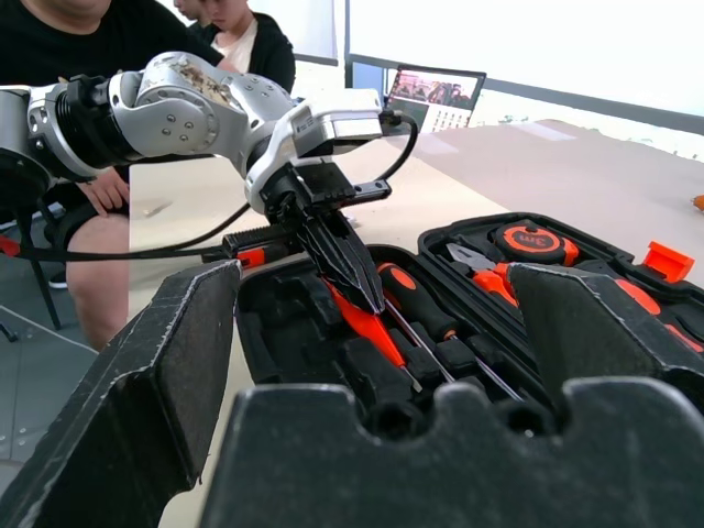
The spot at (249, 196) appears at a camera distance of 0.296 m.
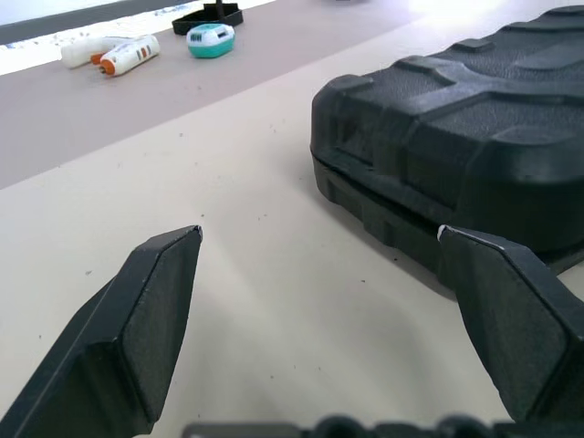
The spot at (438, 140) appears at a camera distance of 0.138 m.
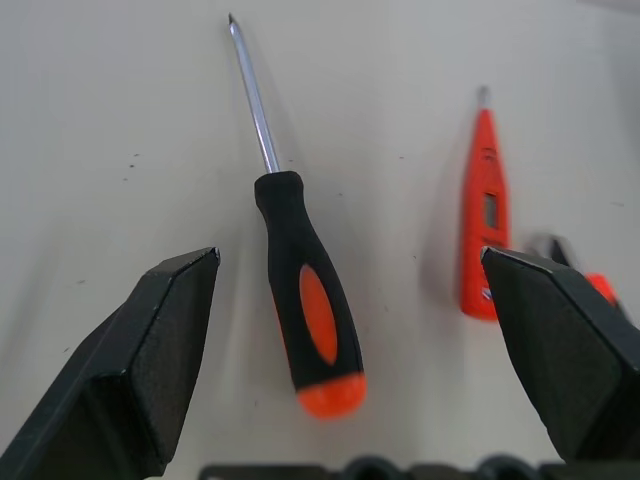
The spot at (570, 459) appears at a camera distance of 0.068 m.
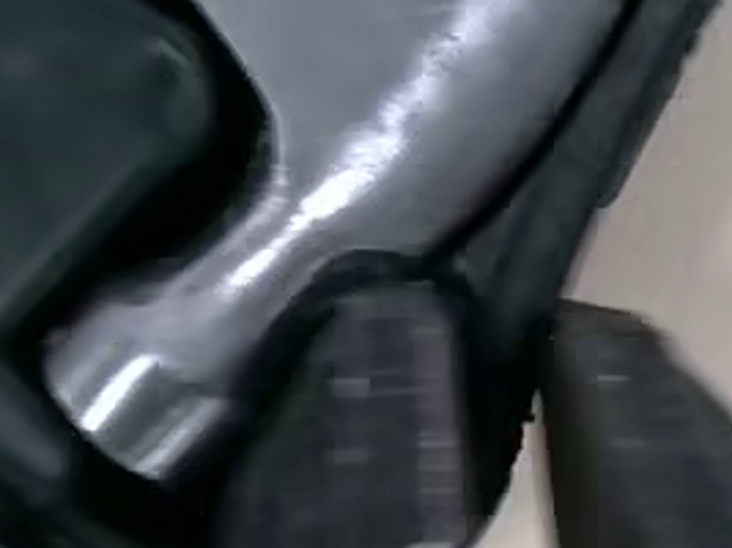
The spot at (705, 100) appears at a camera distance of 0.120 m.
